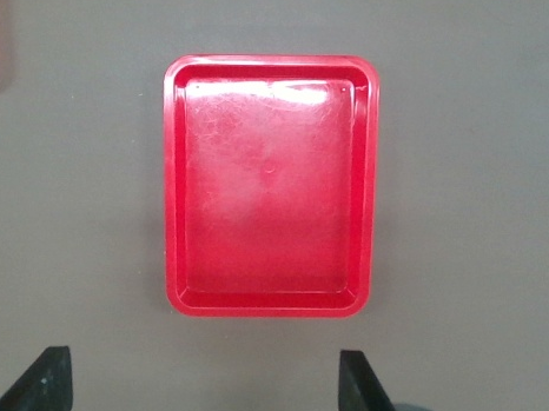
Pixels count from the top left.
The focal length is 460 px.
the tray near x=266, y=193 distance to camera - 60.3 centimeters
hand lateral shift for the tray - right: 5.1 centimeters
